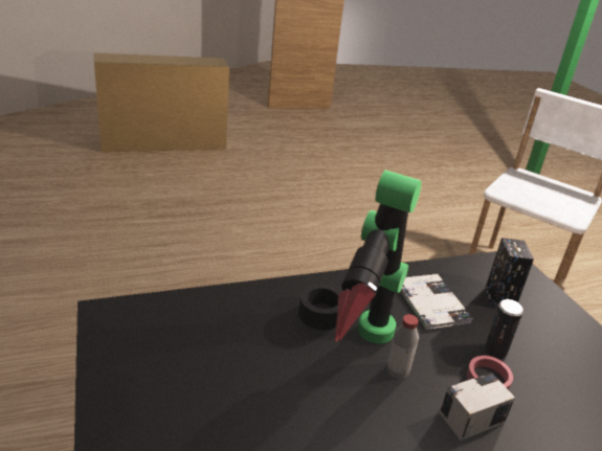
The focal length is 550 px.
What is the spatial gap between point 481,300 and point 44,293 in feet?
5.417

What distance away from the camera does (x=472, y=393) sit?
103.0cm

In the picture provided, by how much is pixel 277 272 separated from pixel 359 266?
4.859 ft

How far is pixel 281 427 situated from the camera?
3.355 ft

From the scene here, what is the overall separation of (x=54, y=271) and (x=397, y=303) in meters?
1.560

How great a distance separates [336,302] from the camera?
130.8 centimetres

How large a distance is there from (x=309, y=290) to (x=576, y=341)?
0.664 meters

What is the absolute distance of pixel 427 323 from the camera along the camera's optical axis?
1288mm

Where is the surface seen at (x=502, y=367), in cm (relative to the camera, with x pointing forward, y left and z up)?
(117.5, -44.0, -31.2)

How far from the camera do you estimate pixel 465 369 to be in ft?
3.890

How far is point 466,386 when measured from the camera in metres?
1.045

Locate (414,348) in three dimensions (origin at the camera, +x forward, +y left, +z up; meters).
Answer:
(1.113, -0.232, -0.253)

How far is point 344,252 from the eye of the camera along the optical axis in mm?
2641

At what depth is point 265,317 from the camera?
1279 millimetres

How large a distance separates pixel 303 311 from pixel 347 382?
0.671ft

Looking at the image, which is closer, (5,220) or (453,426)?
(453,426)

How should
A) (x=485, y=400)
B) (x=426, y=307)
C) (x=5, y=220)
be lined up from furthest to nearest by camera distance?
(x=5, y=220) > (x=426, y=307) > (x=485, y=400)

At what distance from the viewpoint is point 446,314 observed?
1.324 metres

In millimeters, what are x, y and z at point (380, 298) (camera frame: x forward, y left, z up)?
(1189, -175, -161)

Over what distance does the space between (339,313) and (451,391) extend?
10.99 inches

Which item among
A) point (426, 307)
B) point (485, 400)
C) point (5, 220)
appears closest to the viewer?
point (485, 400)
